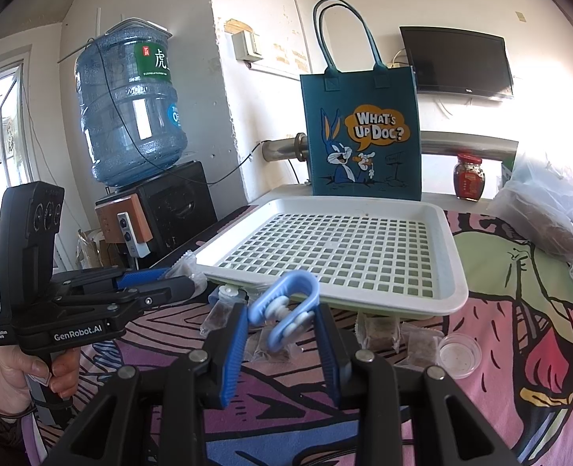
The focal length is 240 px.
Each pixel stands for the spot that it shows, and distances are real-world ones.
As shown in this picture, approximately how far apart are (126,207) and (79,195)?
1450mm

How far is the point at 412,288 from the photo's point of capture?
216mm

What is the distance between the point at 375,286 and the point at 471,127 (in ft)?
5.233

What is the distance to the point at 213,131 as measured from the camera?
0.581 m

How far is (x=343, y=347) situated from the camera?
0.080 m

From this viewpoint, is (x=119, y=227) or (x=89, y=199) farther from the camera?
(x=89, y=199)

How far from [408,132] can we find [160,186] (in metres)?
0.533

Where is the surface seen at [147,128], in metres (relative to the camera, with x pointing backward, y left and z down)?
(-0.423, 0.292, -0.227)

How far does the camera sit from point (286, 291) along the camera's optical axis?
124 millimetres

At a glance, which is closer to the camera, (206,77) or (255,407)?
(255,407)

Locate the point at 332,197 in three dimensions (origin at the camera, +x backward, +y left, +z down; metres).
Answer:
(-0.423, -0.081, -0.063)

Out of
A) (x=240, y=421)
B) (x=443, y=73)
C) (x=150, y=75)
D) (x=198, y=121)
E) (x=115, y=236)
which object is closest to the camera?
(x=240, y=421)

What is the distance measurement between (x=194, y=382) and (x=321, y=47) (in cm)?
58.1

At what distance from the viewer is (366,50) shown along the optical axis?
3.957 feet

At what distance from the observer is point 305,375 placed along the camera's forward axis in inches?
6.48

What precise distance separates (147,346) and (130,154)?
1.291 feet

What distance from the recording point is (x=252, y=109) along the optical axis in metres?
0.616

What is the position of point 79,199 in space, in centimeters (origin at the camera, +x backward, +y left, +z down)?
(-127.6, 150.1, -27.1)

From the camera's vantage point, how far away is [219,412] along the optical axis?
138 millimetres

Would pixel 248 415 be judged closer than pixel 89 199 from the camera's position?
Yes

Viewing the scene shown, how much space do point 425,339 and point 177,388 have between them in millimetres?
176

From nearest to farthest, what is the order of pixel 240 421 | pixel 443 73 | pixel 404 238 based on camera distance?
pixel 240 421
pixel 404 238
pixel 443 73

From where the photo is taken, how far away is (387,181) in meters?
0.488
